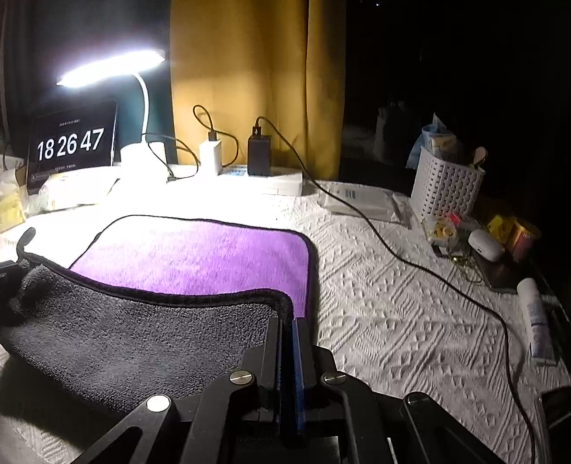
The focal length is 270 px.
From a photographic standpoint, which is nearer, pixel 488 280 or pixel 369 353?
pixel 369 353

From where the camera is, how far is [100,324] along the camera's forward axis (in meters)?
0.144

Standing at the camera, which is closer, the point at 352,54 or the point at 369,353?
the point at 369,353

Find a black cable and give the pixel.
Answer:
[419, 267]

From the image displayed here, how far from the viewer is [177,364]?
12.4 centimetres

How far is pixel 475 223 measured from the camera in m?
0.364

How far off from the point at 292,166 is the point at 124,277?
1.176 ft

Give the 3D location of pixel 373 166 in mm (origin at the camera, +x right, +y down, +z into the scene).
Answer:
(172, -131, 499)

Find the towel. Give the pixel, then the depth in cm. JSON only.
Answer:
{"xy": [202, 261], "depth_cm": 29.2}

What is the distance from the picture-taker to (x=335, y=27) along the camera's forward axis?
330mm

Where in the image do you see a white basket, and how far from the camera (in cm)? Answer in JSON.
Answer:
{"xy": [446, 187], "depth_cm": 37.1}

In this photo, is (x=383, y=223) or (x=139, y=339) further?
(x=383, y=223)

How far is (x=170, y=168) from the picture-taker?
1.705 ft

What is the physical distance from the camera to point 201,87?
0.434 meters

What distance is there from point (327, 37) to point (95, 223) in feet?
1.513

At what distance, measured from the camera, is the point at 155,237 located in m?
0.325

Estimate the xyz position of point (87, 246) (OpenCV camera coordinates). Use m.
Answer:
(-0.271, 0.014, 0.297)

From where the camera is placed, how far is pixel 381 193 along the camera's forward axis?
450 mm

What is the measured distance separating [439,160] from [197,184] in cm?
40.7

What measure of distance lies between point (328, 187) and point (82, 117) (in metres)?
0.555
